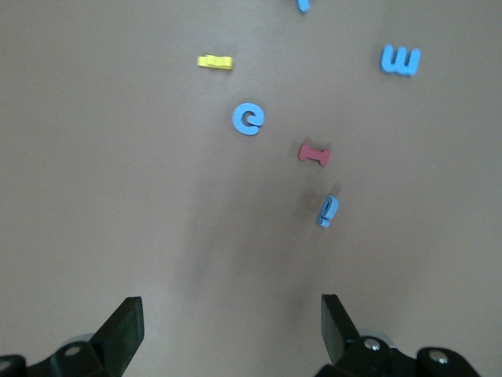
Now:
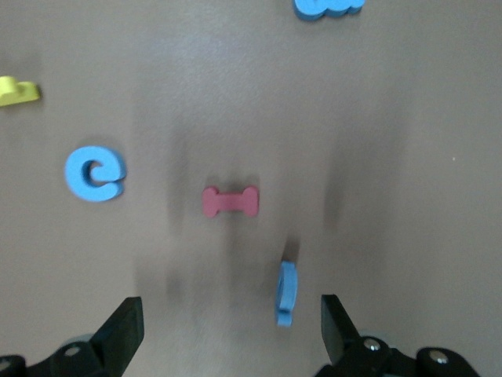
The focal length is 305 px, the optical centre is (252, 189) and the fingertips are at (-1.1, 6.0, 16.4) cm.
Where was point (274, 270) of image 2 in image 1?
[322, 199]
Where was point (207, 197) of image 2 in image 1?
[303, 148]
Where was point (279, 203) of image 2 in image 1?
[337, 163]
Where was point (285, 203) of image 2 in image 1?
[340, 164]
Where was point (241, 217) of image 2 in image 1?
[315, 165]
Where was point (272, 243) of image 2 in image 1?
[326, 184]
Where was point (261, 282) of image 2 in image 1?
[312, 204]
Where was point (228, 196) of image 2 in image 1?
[314, 151]
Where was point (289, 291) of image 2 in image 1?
[333, 209]
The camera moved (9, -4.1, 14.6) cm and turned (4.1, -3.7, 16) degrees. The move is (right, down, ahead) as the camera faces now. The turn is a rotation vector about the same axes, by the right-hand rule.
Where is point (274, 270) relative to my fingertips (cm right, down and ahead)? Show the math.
In image 1: (322, 199)
Lens distortion: small
Corrected for the turn = (322, 199) rotated by (-4.1, 3.7, -16) degrees = (346, 198)
Parallax in x = 346 - 274 = 72 px
Pixels from centre = 346 - 252 = 94 px
Depth = (focal length * move right - pixels from centre * move ahead) / parallax = (305 * 9 - 94 * 14.6) / 72 = (2745 - 1372.4) / 72 = 1372.6 / 72 = 19.1 cm
Right of the camera = (x - centre x) * depth / focal length = (274 - 252) * 19.1 / 305 = 1.4 cm
Down from the camera = (y - centre y) * depth / focal length = (270 - 189) * 19.1 / 305 = 5.1 cm
Offset = (right, down, depth) - fingertips = (1.4, 5.1, 19.1) - (-1.1, 6.0, 16.4) = (2.5, -0.9, 2.7) cm
Between the fingers? no
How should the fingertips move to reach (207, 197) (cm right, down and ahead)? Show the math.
In image 1: (303, 148)
Lens distortion: small
Corrected for the turn = (303, 148) rotated by (-4.1, 3.7, -16) degrees = (312, 154)
Parallax in x = 312 - 207 = 105 px
Pixels from centre = 312 - 252 = 60 px
Depth = (focal length * move right - pixels from centre * move ahead) / parallax = (305 * 9 - 60 * 14.6) / 105 = (2745 - 876) / 105 = 1869 / 105 = 17.8 cm
Right of the camera = (x - centre x) * depth / focal length = (207 - 252) * 17.8 / 305 = -2.6 cm
Down from the camera = (y - centre y) * depth / focal length = (197 - 189) * 17.8 / 305 = 0.5 cm
Offset = (right, down, depth) - fingertips = (-2.6, 0.5, 17.8) - (-1.1, 6.0, 16.4) = (-1.5, -5.5, 1.4) cm
Between the fingers? no
